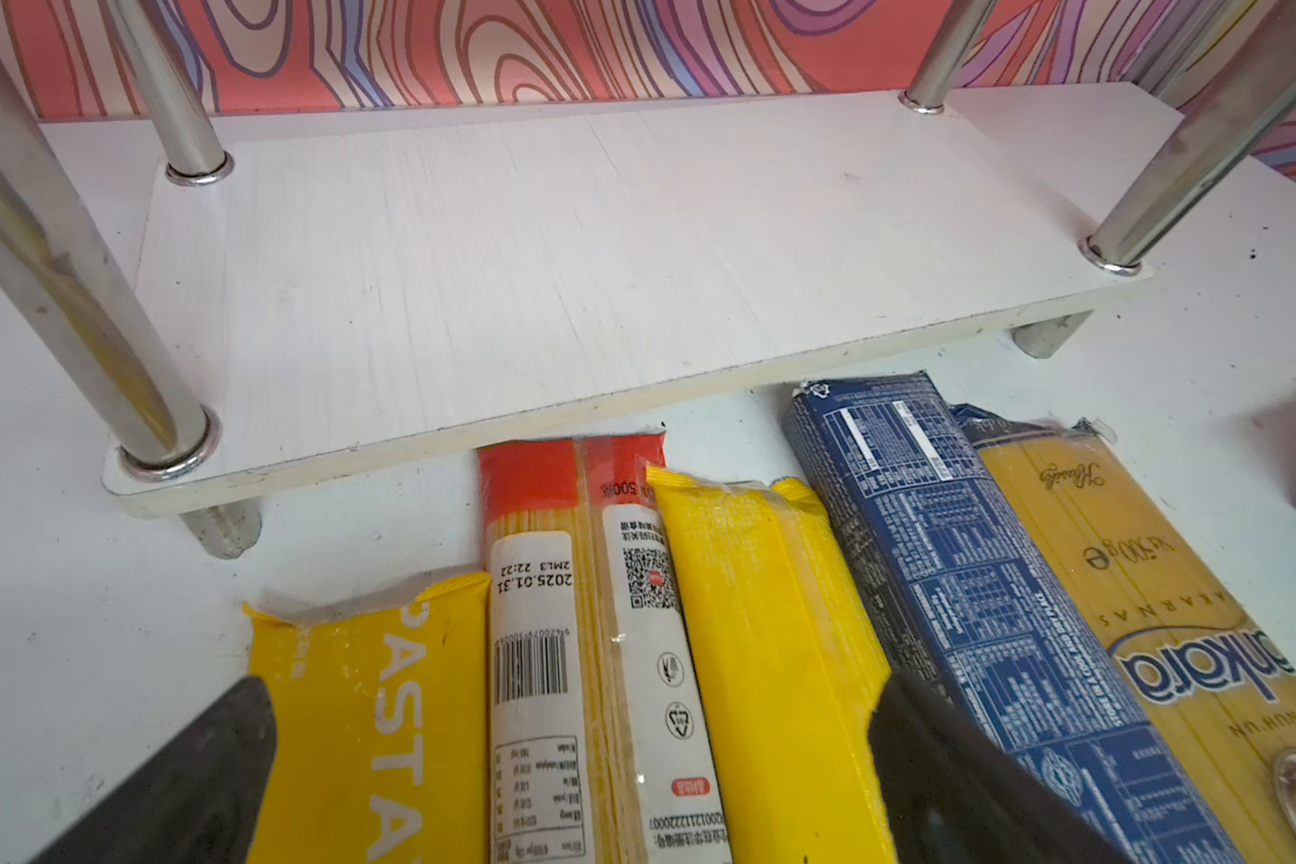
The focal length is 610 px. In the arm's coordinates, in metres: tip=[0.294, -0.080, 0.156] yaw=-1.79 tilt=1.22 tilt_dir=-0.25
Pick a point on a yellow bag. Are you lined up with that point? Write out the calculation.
Yellow bag: at (782, 637)
Where the gripper would land if lowered straight down: (523, 843)
Offset right in the image ≈ 0.092 m
Offset up in the image ≈ 0.059 m
Image right, in the arm's axes = (cos(yaw), sin(yaw)) = (cos(-1.79), sin(-1.79)) = (-0.217, -0.976)
Image up, in the arm's axes = (-sin(yaw), cos(yaw)) = (0.976, -0.217)
Move = offset right × image right + offset up × image up = 0.092 × (-0.217, -0.976) + 0.059 × (0.976, -0.217) = (0.038, -0.103) m
Target = tip + move = (0.294, -0.080) + (0.038, -0.103) = (0.332, -0.183) m
Length of the move = √(0.038² + (-0.103)²) = 0.110 m
Lined up (within 0.02 m)? 0.110 ≥ 0.02, so no
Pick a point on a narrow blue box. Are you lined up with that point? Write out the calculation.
Narrow blue box: at (974, 614)
Where the gripper would land if lowered straight down: (523, 843)
Offset right in the image ≈ 0.167 m
Offset up in the image ≈ 0.066 m
Image right, in the arm's axes = (cos(yaw), sin(yaw)) = (cos(-1.79), sin(-1.79)) = (-0.217, -0.976)
Image up, in the arm's axes = (-sin(yaw), cos(yaw)) = (0.976, -0.217)
Move = offset right × image right + offset up × image up = 0.167 × (-0.217, -0.976) + 0.066 × (0.976, -0.217) = (0.028, -0.177) m
Target = tip + move = (0.294, -0.080) + (0.028, -0.177) = (0.322, -0.257) m
Length of the move = √(0.028² + (-0.177)²) = 0.179 m
Lined up (within 0.02 m)? 0.179 ≥ 0.02, so no
